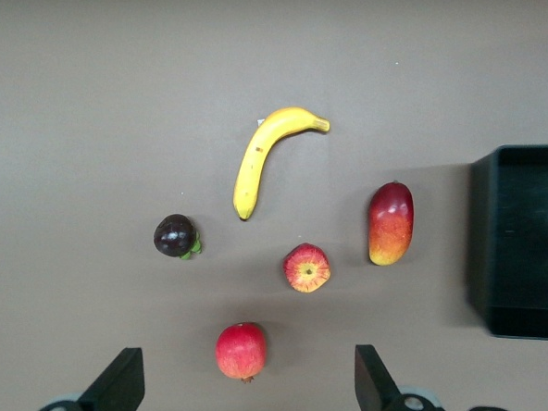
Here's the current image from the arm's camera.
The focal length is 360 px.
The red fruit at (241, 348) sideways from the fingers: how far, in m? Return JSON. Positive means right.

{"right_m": -0.037}

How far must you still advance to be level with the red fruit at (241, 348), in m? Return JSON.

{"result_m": 0.333}

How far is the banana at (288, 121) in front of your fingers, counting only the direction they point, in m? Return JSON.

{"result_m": 0.357}

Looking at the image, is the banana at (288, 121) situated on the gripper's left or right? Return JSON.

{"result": "right"}

